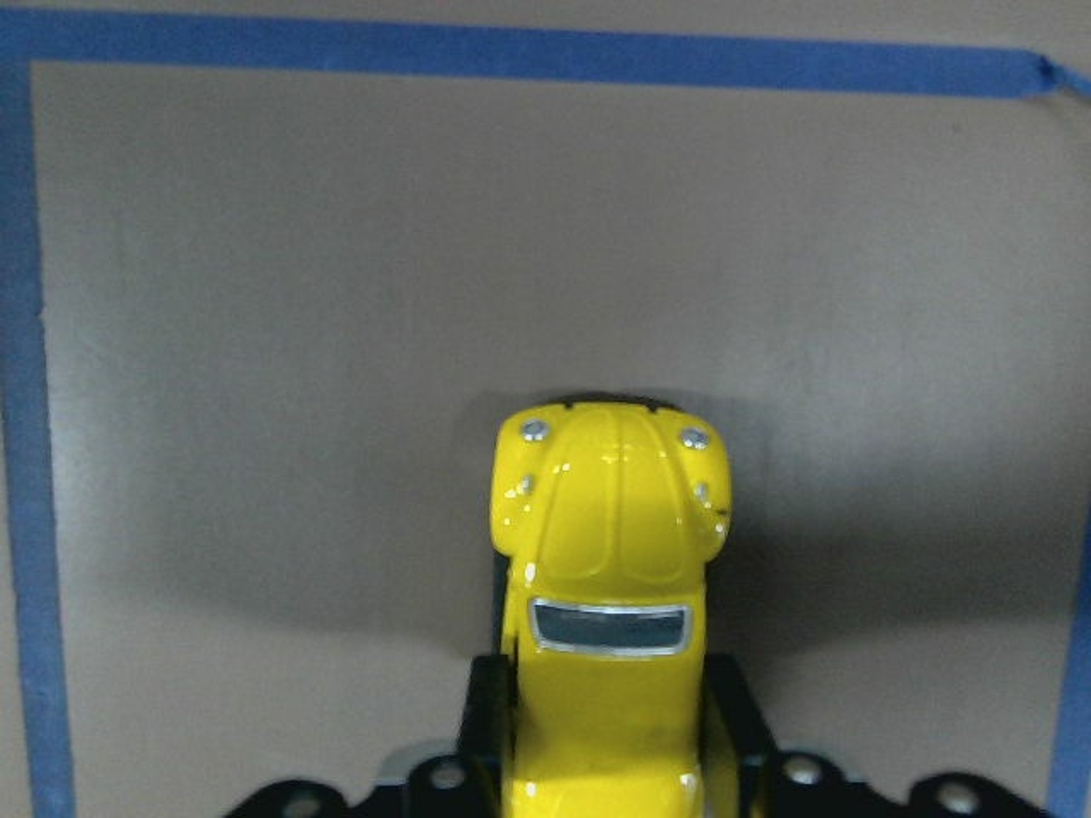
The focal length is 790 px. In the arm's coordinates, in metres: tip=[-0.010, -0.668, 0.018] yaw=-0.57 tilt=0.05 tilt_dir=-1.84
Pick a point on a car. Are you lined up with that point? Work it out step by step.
Car: at (611, 486)
Spot straight below the gripper: (611, 695)
Offset right in the image ≈ 0.000 m
Offset up in the image ≈ 0.044 m
Image right, in the arm's axes = (cos(yaw), sin(yaw)) = (cos(-0.57), sin(-0.57)) = (0.842, -0.540)
Image up, in the arm's axes = (-sin(yaw), cos(yaw)) = (0.540, 0.842)
Move = offset right × image right + offset up × image up = 0.000 × (0.842, -0.540) + 0.044 × (0.540, 0.842) = (0.024, 0.037) m
Goal = tip + move = (-0.010, -0.668) + (0.024, 0.037) = (0.014, -0.631) m
Distance to move = √(0.024² + 0.037²) = 0.044 m
Lined up (within 0.02 m)? 0.044 ≥ 0.02, so no
